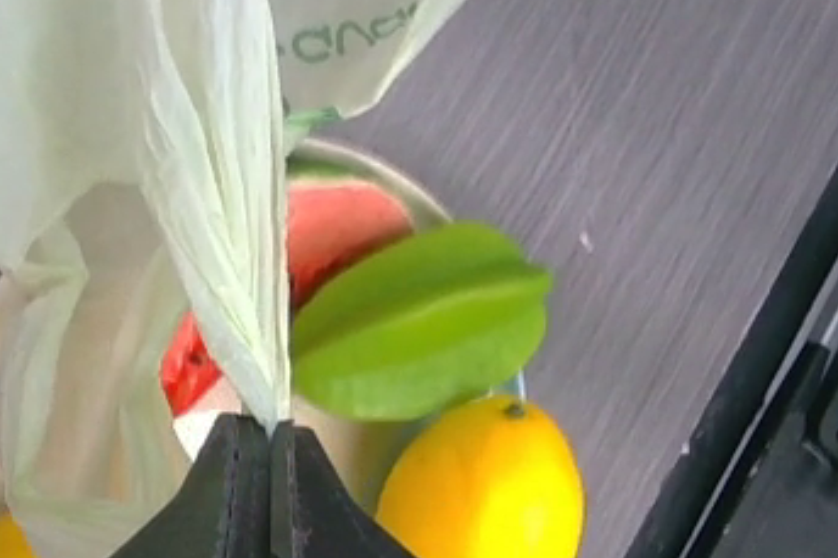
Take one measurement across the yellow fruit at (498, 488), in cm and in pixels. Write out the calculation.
Real span ~ 6.5 cm
Edge pixels: (383, 488), (580, 488)
Span in pixels = 580 - 383 = 197 px
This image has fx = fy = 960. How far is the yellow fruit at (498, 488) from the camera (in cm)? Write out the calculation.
Depth = focal length * real span / span in pixels = 960 * 6.5 / 197 = 31.7 cm
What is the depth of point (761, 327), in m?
0.45
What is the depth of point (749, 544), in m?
0.43
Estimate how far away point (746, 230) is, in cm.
42.3
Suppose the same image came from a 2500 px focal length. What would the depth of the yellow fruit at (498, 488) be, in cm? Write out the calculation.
Depth = focal length * real span / span in pixels = 2500 * 6.5 / 197 = 82.5 cm
